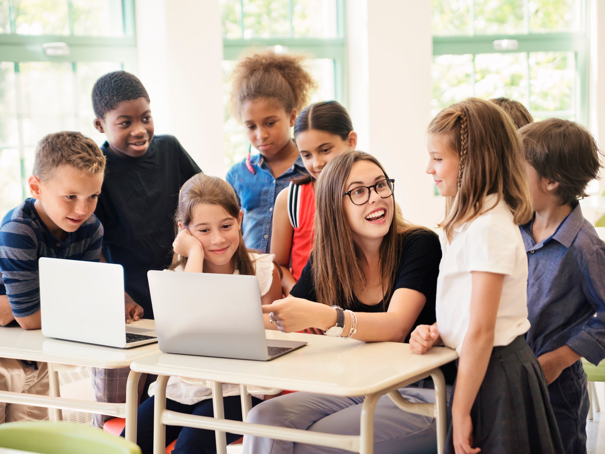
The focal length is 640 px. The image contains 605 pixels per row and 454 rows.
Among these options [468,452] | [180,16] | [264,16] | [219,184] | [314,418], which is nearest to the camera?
[468,452]

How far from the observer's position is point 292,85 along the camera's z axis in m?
2.65

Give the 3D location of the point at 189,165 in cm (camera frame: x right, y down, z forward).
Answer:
(-44, -24, 251)

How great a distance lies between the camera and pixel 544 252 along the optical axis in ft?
5.60

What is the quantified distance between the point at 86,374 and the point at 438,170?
2.97 m

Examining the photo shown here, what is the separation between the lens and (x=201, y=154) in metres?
4.47

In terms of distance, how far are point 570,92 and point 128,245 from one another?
4.85 meters

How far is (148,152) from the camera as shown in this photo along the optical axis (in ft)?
7.77

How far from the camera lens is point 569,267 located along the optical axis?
1638mm

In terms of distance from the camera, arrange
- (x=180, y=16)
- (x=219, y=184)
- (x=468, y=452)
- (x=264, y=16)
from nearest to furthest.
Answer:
(x=468, y=452) → (x=219, y=184) → (x=180, y=16) → (x=264, y=16)

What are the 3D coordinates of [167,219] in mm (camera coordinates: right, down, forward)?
(-489, -29, 2340)

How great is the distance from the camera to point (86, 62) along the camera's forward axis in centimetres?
444

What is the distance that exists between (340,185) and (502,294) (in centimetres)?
59

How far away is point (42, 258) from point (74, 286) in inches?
5.3

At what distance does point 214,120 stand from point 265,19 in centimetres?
116

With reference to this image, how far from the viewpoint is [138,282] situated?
2.29 metres

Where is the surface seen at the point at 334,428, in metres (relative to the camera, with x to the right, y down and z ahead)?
(0.08, 0.51, 1.63)

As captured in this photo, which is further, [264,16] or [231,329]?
[264,16]

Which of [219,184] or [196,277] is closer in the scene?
[196,277]

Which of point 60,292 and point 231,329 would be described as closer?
point 231,329

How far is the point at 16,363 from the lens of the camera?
2078mm

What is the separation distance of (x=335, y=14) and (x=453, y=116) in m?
4.19

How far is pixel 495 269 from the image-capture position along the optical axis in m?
1.35
